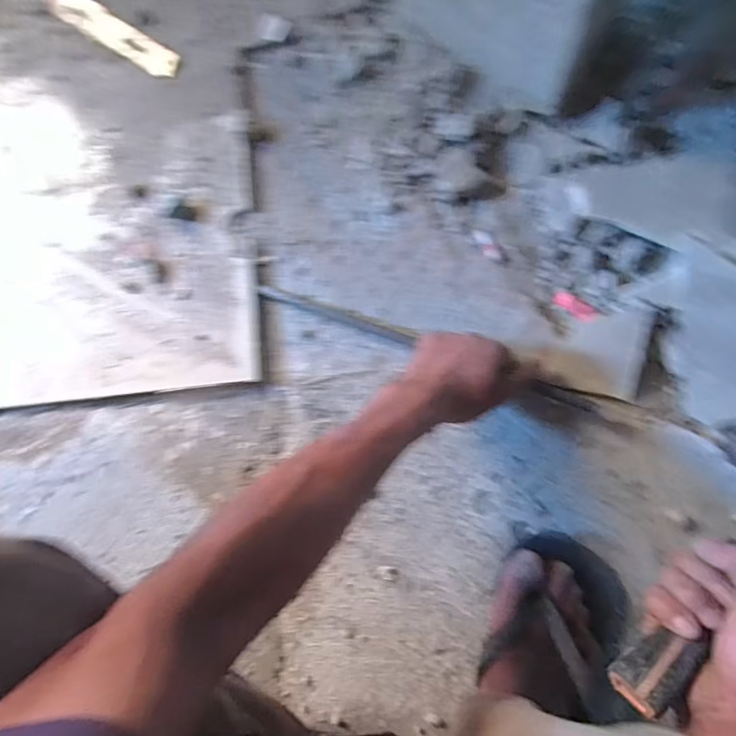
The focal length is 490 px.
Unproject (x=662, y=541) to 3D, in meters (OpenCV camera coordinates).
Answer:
(0.282, 0.167, 0.455)

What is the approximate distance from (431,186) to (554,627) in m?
0.457

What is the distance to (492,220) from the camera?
0.530 m

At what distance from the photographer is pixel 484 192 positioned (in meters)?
0.537

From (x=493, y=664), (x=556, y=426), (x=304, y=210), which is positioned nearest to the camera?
(x=493, y=664)

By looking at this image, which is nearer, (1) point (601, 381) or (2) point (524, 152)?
(1) point (601, 381)

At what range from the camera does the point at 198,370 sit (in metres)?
0.555

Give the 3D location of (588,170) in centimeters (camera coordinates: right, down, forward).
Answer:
(22.7, -20.2, 51.2)

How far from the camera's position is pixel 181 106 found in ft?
1.927

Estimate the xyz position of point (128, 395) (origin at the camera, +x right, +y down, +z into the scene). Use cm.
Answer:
(-28.3, 3.4, 57.5)

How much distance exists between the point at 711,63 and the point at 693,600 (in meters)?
0.522

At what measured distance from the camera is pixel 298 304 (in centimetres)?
55.3

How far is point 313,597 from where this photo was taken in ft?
1.686

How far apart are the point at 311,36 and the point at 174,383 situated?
0.425 metres

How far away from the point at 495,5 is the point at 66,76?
0.513 metres

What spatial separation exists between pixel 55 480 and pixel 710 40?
873mm

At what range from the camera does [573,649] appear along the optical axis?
1.389 ft

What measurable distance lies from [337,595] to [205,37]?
2.163ft

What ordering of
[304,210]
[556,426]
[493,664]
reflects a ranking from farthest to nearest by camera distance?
[304,210] > [556,426] > [493,664]

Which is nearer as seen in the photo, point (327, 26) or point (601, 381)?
point (601, 381)

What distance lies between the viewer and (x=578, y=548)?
17.91 inches

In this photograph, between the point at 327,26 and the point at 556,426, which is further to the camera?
the point at 327,26

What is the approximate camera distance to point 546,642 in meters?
0.426
